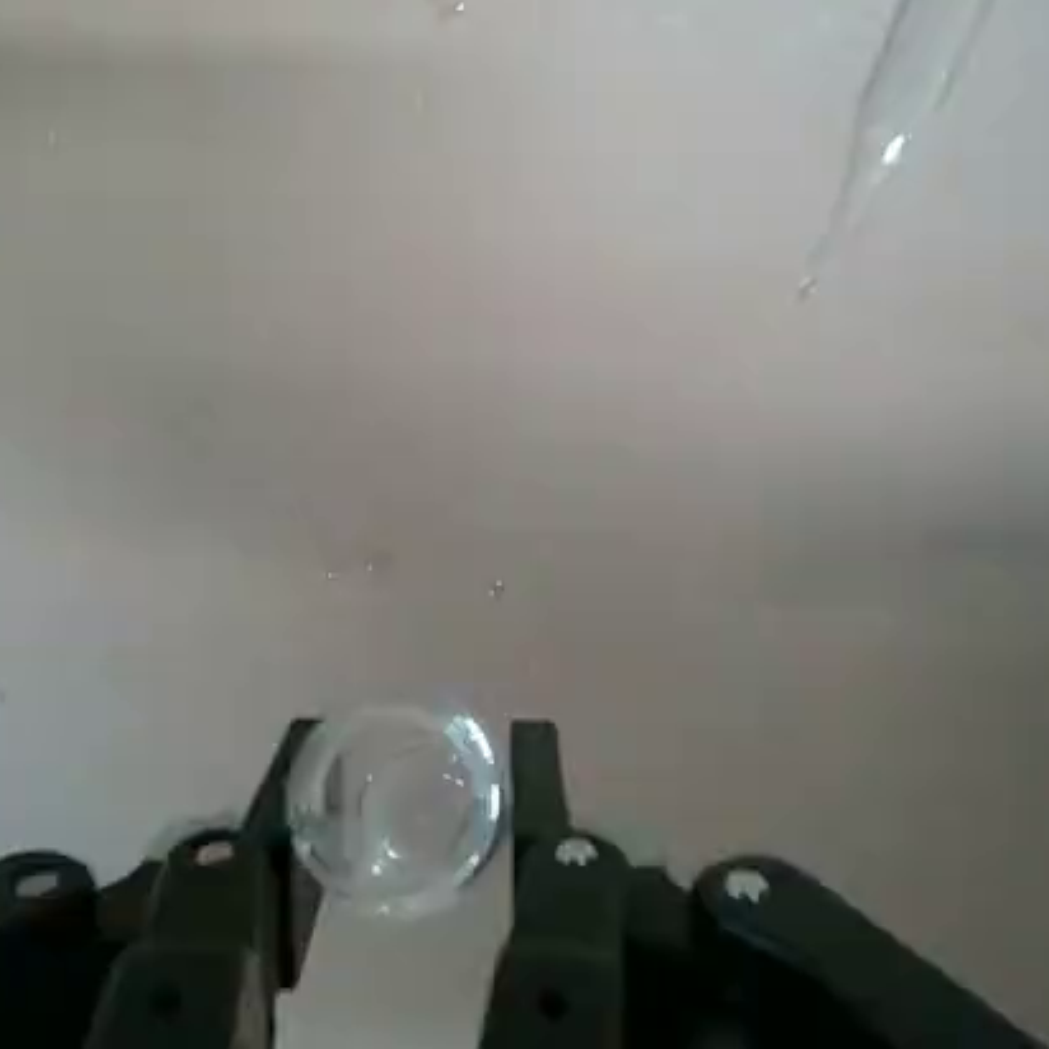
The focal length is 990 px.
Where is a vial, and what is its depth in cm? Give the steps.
Pixel: (398, 788)
Opposite edges: (397, 706), (397, 917)
Span in pixels = 917 - 706 = 211 px
True span ≈ 2.8 cm
Distance from the camera = focal length · true span / span in pixels = 990 · 2.8 / 211 = 13.1 cm
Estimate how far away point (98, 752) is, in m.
0.295
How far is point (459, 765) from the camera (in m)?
0.138
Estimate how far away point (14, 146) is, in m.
0.328
